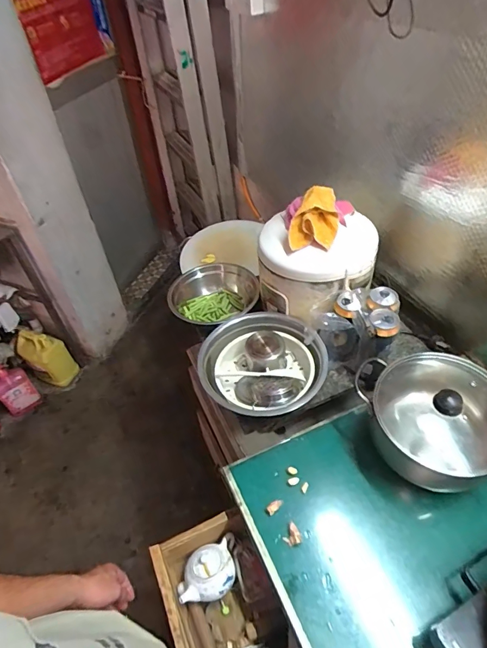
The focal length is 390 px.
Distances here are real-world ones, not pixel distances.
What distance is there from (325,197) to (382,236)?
296 millimetres

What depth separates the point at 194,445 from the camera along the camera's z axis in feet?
5.414

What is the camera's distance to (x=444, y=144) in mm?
769

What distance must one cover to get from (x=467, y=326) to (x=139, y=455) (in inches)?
53.26

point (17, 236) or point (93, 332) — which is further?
point (93, 332)

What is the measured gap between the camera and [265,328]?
2.991ft

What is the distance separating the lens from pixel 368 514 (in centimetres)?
65.1

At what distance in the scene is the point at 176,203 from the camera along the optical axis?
7.592 feet

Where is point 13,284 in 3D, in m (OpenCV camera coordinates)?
(-1.022, -0.177, 1.741)

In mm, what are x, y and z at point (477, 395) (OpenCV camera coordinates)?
(396, 122, 664)

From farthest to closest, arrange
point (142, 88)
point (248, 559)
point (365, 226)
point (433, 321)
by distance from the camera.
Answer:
1. point (142, 88)
2. point (433, 321)
3. point (365, 226)
4. point (248, 559)

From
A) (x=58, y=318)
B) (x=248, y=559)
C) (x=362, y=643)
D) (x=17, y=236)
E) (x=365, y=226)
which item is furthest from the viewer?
(x=58, y=318)

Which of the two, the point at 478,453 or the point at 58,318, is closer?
the point at 478,453

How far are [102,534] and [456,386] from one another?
1379 mm

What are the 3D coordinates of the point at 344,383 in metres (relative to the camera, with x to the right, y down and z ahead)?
(0.223, 0.132, 0.868)

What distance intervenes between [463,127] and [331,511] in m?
0.724

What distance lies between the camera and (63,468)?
5.402 feet

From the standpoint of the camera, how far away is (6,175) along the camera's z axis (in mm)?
1219

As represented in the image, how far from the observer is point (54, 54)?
1347 mm

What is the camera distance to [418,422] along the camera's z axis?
76.7cm

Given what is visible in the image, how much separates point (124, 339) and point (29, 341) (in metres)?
0.434

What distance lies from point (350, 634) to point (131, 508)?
1162 mm

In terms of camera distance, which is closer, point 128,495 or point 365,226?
point 365,226
